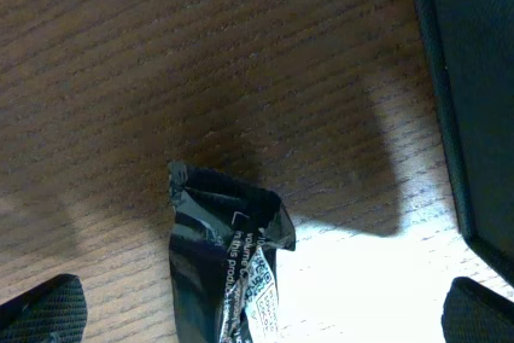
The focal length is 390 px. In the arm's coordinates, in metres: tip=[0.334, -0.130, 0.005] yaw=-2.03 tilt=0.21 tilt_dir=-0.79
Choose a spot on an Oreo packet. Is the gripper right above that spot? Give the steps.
Oreo packet: at (232, 228)
Where the gripper would land: (257, 297)
Offset right in the image ≈ -0.006 m
Offset up in the image ≈ 0.021 m
Image right, in the arm's axes = (cos(yaw), sin(yaw)) = (cos(-2.03), sin(-2.03)) = (-0.443, -0.896)
Image up, in the arm's axes = (-sin(yaw), cos(yaw)) = (0.896, -0.443)
Move = offset right * image right + offset up * image up = -0.006 * (-0.443, -0.896) + 0.021 * (0.896, -0.443) = (0.021, -0.004) m
Goal = tip + move = (0.334, -0.130) + (0.021, -0.004) = (0.355, -0.134) m
Distance to move = sqrt(0.021^2 + (-0.004)^2) = 0.021 m
Lined up (within 0.02 m)? 0.021 >= 0.02, so no
